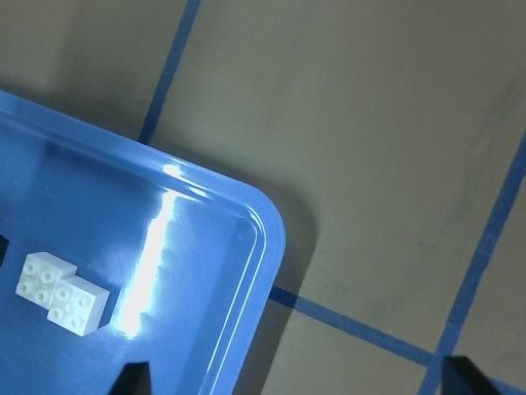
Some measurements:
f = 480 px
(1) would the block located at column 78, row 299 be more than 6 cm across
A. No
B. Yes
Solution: A
